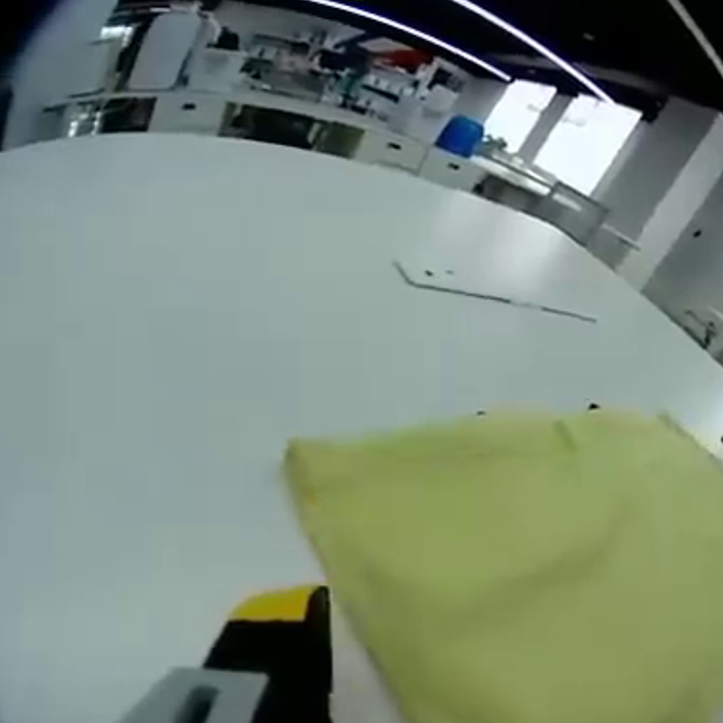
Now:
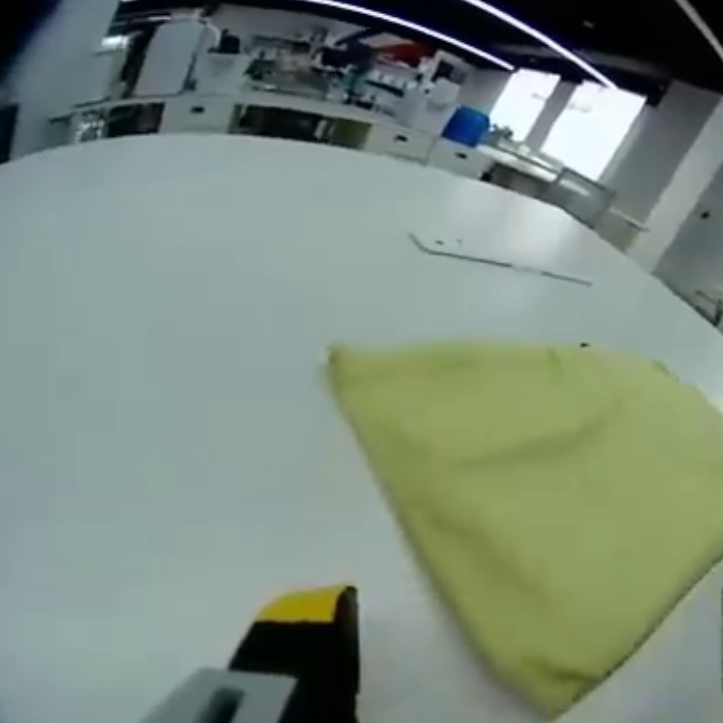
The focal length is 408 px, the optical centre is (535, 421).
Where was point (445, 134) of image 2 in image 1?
[439, 143]
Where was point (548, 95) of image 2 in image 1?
[543, 107]
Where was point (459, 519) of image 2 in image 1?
[455, 681]
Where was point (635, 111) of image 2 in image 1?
[630, 126]
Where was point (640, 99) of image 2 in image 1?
[636, 114]
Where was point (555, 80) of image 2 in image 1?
[551, 92]
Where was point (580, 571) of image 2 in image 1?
[595, 717]
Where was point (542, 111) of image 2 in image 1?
[536, 123]
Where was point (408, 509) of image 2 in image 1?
[393, 673]
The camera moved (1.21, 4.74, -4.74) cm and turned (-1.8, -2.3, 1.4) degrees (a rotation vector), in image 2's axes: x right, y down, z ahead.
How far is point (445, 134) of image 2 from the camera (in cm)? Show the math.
In image 1: (439, 143)
Lens distortion: too large to triangulate
Depth by eye: about 209.1 cm
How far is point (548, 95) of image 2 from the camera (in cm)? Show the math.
In image 1: (543, 107)
Lens distortion: too large to triangulate
Depth by eye: about 518.4 cm
